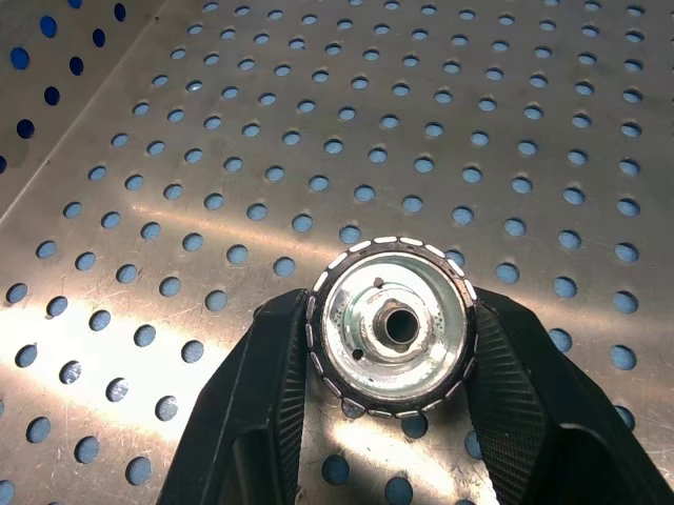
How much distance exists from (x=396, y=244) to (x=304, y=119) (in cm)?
7.9

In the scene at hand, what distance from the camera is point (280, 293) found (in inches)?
4.87

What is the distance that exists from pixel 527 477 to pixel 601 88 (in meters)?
0.148

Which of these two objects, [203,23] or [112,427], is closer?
[112,427]

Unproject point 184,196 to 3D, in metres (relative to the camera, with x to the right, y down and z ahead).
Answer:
(-0.050, -0.019, 0.142)

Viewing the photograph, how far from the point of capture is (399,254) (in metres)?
0.095

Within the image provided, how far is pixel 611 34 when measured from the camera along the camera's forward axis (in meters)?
0.165

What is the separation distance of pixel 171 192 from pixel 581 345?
134 mm

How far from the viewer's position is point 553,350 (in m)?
0.069

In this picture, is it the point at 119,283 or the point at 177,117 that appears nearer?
the point at 119,283

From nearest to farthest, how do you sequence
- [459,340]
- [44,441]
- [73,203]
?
[459,340]
[44,441]
[73,203]

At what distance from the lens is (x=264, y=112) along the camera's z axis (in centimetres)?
15.7

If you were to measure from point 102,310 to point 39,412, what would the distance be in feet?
0.101

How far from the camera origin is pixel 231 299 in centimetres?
12.4

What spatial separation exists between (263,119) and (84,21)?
3.05 inches

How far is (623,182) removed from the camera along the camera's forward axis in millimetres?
132

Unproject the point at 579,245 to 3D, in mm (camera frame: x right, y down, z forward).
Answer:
(74, -2, 123)

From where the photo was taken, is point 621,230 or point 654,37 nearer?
point 621,230

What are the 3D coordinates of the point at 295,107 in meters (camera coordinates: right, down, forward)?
(-0.013, -0.054, 0.157)

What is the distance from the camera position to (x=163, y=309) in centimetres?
12.3

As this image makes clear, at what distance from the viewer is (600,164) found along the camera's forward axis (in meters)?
0.136

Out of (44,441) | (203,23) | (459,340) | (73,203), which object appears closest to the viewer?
(459,340)

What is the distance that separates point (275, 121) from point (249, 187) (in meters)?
0.030
